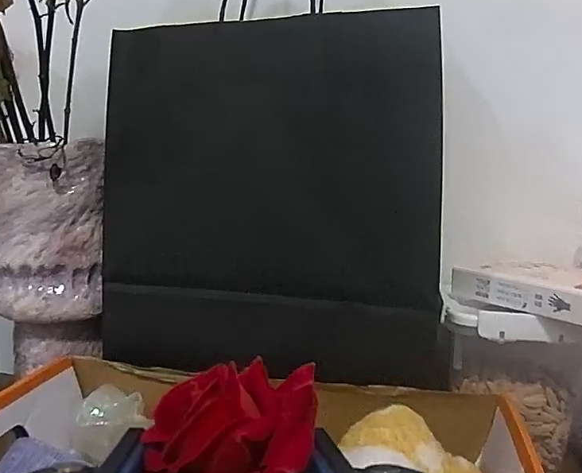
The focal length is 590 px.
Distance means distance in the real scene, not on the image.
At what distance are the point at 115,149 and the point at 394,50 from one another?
218 mm

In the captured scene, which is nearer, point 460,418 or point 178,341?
point 460,418

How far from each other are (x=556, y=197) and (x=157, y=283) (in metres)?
0.34

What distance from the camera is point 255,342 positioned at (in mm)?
417

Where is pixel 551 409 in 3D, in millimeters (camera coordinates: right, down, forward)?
(190, 118, 383)

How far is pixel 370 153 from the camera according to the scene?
38.4cm

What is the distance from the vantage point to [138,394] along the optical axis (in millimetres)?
389

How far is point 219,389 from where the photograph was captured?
0.13 m

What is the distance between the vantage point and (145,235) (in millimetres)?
435

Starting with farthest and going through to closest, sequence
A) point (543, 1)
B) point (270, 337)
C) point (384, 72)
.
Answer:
1. point (543, 1)
2. point (270, 337)
3. point (384, 72)

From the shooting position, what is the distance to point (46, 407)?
1.255 feet

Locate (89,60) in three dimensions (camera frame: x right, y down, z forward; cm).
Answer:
(-19.4, -17.9, 54.4)

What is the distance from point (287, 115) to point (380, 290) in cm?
13.4

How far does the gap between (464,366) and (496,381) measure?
2.6 cm

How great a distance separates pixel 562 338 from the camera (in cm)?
36.4

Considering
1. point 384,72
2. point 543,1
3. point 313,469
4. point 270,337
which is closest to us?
point 313,469

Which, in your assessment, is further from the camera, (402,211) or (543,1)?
(543,1)

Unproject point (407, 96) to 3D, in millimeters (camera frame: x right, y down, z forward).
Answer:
(76, -91, 370)

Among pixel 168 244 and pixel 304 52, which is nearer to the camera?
pixel 304 52

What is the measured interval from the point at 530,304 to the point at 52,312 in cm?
35.8

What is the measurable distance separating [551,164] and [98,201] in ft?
1.24

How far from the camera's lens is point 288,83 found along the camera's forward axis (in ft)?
1.31

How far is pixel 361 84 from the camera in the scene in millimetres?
382
